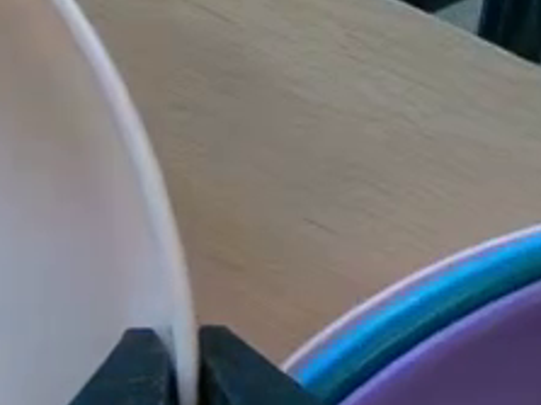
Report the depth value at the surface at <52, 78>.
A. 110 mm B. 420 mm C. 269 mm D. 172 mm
A
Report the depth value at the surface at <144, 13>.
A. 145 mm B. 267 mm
A
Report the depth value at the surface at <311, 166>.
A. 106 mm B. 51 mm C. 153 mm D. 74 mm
C
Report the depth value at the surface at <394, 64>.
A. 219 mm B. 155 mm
B
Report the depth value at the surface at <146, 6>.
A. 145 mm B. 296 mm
A
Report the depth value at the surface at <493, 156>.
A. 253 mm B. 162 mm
B
